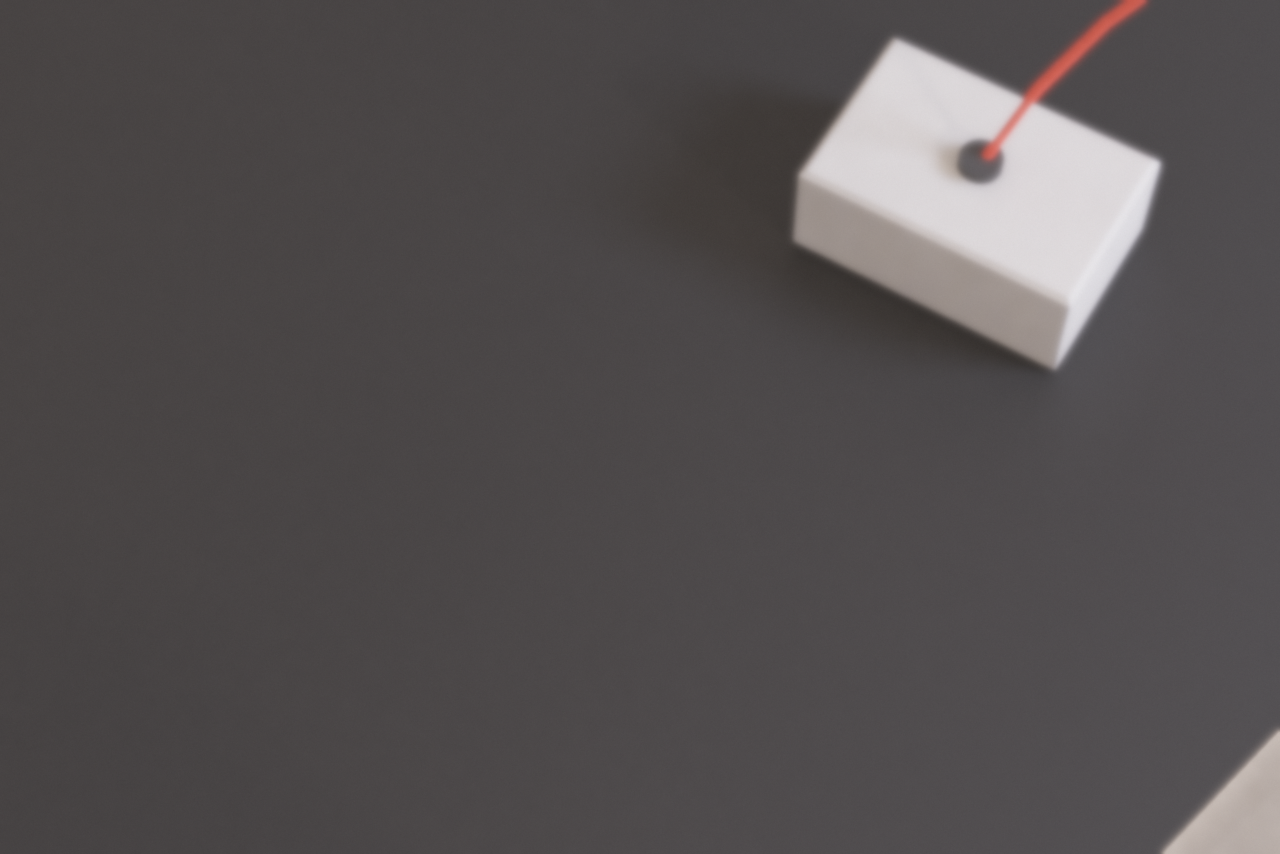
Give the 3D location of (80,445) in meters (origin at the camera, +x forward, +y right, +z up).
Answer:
(0.919, -0.192, -0.006)

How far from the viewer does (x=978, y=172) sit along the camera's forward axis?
0.911 meters

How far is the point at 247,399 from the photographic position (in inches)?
36.49

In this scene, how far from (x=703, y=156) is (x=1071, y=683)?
0.240 metres

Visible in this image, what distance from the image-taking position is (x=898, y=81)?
36.83 inches

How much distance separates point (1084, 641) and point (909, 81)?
0.206 metres

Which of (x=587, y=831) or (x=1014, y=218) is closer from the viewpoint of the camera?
(x=587, y=831)

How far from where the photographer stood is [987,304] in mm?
919

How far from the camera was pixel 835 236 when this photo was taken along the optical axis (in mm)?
937

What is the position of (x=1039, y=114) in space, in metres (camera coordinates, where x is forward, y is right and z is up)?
(0.928, 0.138, 0.108)

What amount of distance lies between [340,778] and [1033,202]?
30.2cm

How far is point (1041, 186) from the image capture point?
35.97 inches

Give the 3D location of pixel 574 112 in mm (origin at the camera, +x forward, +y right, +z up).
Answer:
(985, -24, 116)

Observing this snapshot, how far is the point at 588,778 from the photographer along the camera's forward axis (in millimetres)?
858

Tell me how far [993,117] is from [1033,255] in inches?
2.27

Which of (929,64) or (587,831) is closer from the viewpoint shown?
(587,831)

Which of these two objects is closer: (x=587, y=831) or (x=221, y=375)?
(x=587, y=831)

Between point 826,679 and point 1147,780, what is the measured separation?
4.23 inches

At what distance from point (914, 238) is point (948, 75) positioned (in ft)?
0.216

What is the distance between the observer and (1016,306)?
91.0 centimetres

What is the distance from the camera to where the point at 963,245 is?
902 mm
